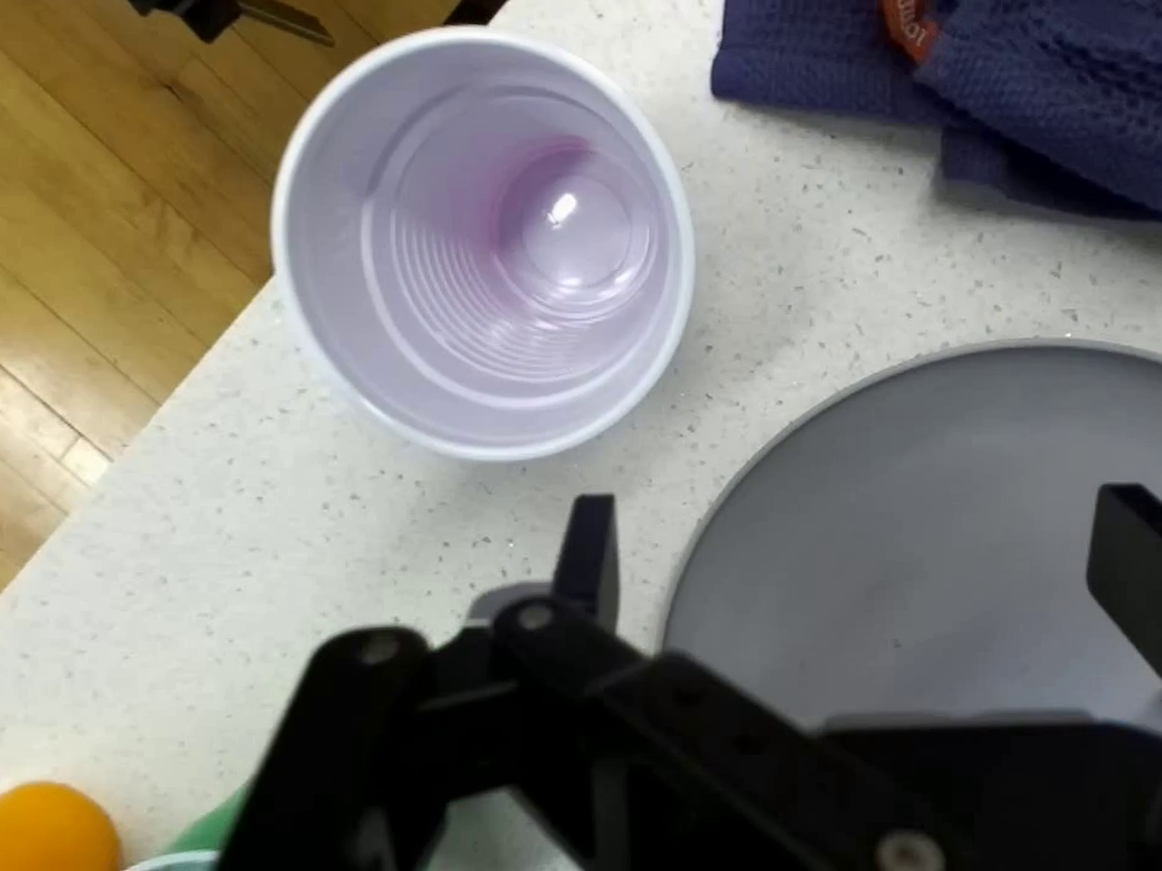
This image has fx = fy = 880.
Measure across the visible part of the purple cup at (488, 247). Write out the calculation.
Actual span ≈ 9.1 cm
Endpoints: (348, 69), (621, 417)
Span in the image = sqrt((621 - 348)^2 + (417 - 69)^2) = 442 px
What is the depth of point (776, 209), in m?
0.30
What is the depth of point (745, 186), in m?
0.30
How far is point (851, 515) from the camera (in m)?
0.32
